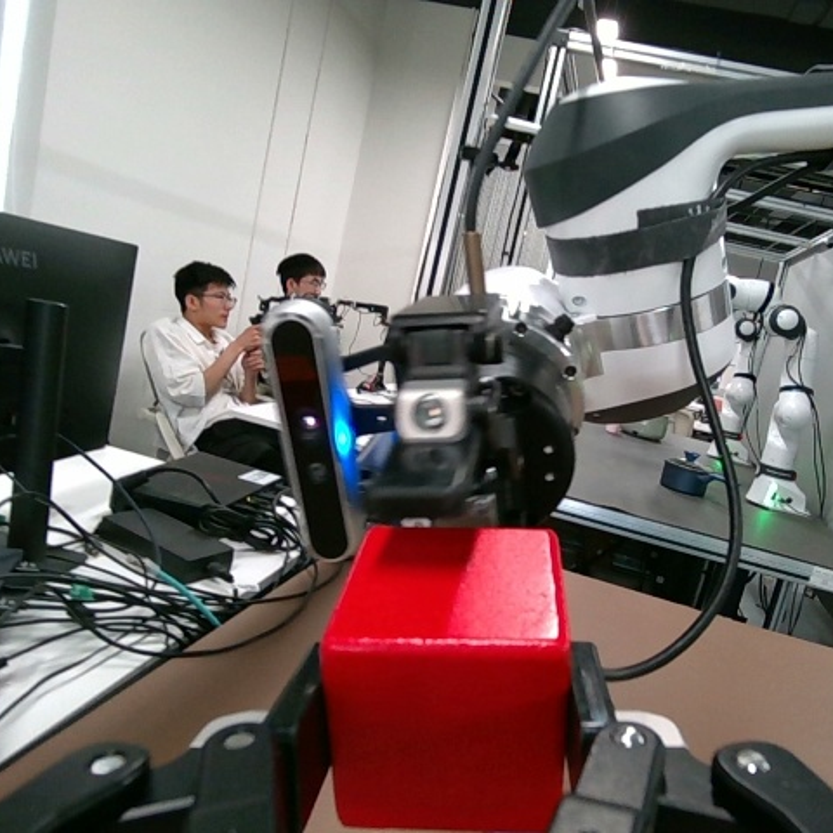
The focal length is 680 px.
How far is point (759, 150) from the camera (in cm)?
35.2
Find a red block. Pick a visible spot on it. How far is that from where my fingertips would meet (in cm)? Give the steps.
Where the fingertips would meet: at (451, 678), depth ≈ 16.4 cm
Red block: at (446, 681), depth ≈ 12.9 cm
Ahead = object depth - fingertip depth = 12.9 - 16.4 = -3.5 cm
Right of the fingertips ≈ 0.1 cm
Down from the fingertips ≈ -1.3 cm
Distance = √(ahead² + right² + down²) = √((-3.5)² + 0.1² + (-1.3)²) = 3.7 cm
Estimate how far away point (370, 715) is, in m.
0.131
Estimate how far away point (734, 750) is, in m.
0.109
